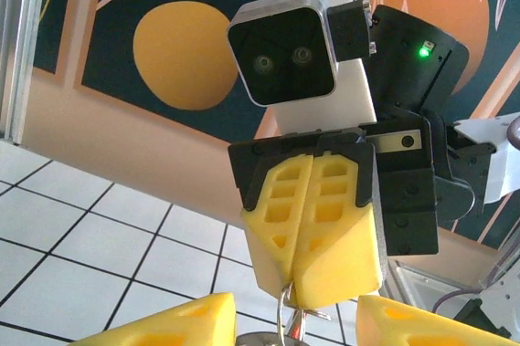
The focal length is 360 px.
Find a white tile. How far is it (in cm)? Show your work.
Location: (68, 298)
Endpoints: (21, 286), (110, 314)
Size in pixels = sqrt((110 - 21)**2 + (314 - 286)**2) = 93 px
Actual size ~ 9.4 cm
Depth = focal length * actual size / size in pixels = 360 * 9.4 / 93 = 36.4 cm
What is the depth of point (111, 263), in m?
0.45
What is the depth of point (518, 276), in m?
0.43
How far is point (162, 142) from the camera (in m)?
0.66
